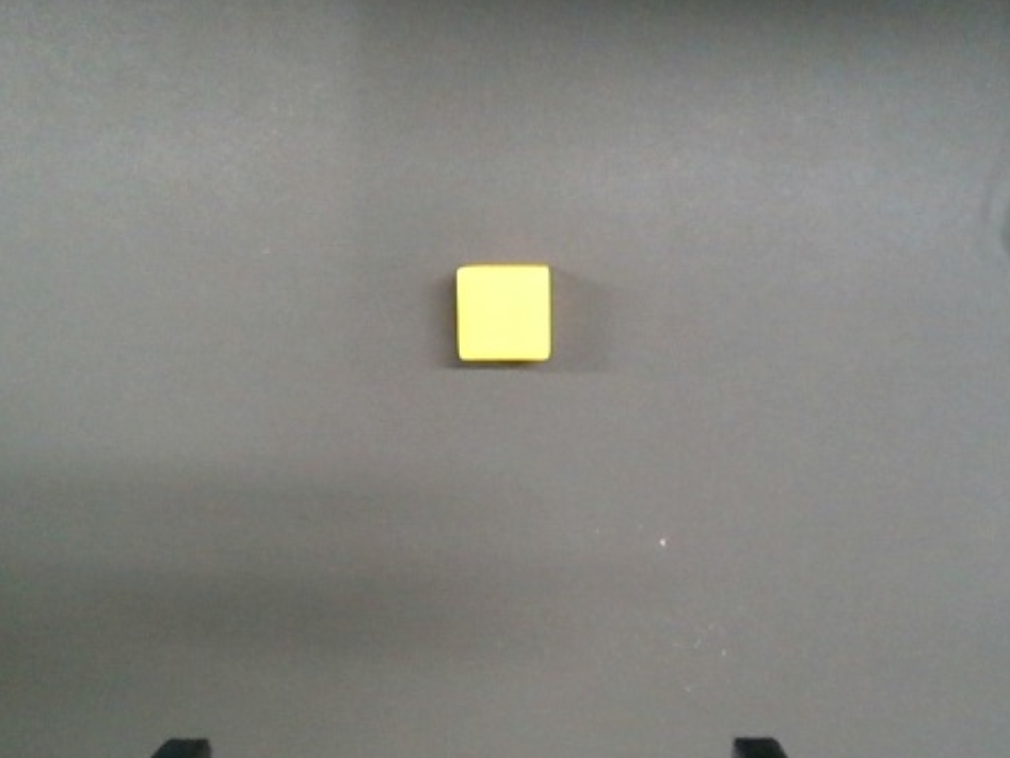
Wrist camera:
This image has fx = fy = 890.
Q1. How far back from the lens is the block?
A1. 18.6 in

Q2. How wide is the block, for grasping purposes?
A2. 2.0 in

